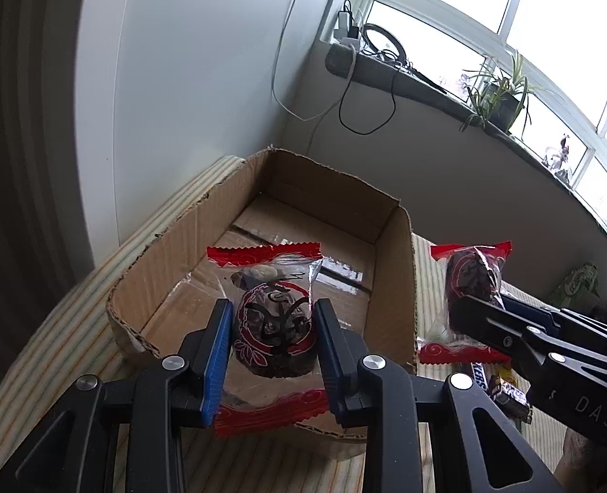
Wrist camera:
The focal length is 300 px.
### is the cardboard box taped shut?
No, it's open.

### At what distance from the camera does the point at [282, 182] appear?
32.8 cm

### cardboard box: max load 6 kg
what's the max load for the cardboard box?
The cardboard box's max load is 6 kg.

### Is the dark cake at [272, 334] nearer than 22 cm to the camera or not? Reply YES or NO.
YES

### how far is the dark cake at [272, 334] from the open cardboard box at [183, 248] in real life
12.3 cm

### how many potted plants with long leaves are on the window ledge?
There is one potted plant with long leaves.

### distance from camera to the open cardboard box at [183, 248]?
19.5 cm

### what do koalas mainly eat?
Koalas mainly eat eucalyptus leaves.

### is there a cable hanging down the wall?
Yes, there is a cable hanging down the wall.

